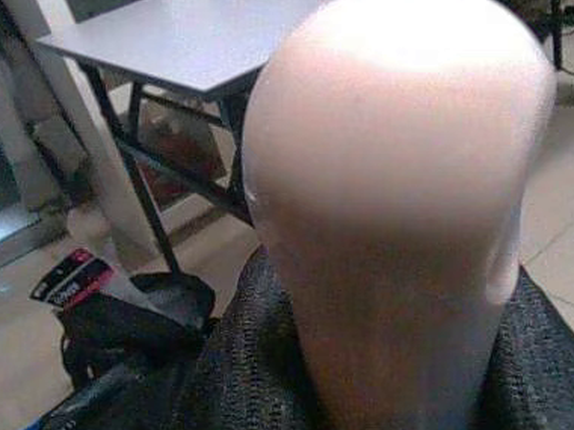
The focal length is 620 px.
(1) What distance is the surface at x=86, y=266 from the camera at?
1) 160.4 cm 2) 265.3 cm 3) 58.6 cm 4) 97.0 cm
Solution: 4
(2) Looking at this photo, is the surface at x=278, y=365 farther from the camera than the surface at x=106, y=352?
1) Yes 2) No
Solution: 2
(3) Does the surface at x=73, y=30 appear deeper in the image than the surface at x=231, y=103?
1) Yes 2) No
Solution: 1
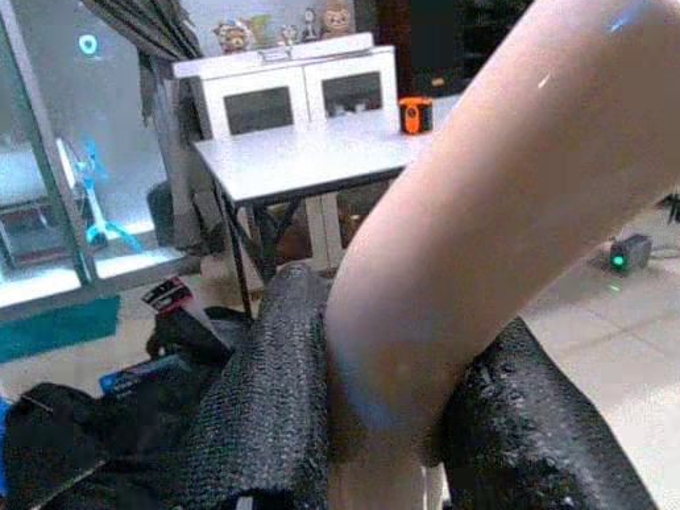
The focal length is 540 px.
(4) What distance is the surface at x=500, y=388 from the camera at?
1) 17.3 cm 2) 3.9 cm 3) 6.5 cm 4) 10.6 cm
Solution: 3
(5) Looking at this photo, is the surface at x=542, y=206 farther from the camera than the surface at x=53, y=472?
1) No 2) Yes
Solution: 1
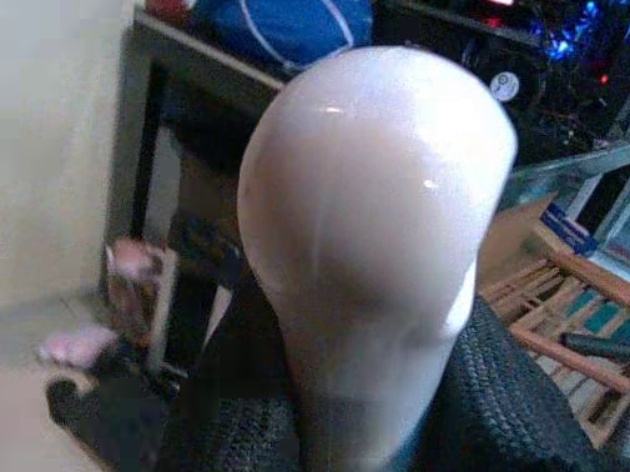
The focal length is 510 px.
(6) What distance is the surface at x=119, y=80 from the camera at?
1) 97.9 cm 2) 49.9 cm
Solution: 1
(7) Looking at this photo, is the surface at x=181, y=237 farther from the camera than the surface at x=593, y=367?
1) Yes 2) No
Solution: 1
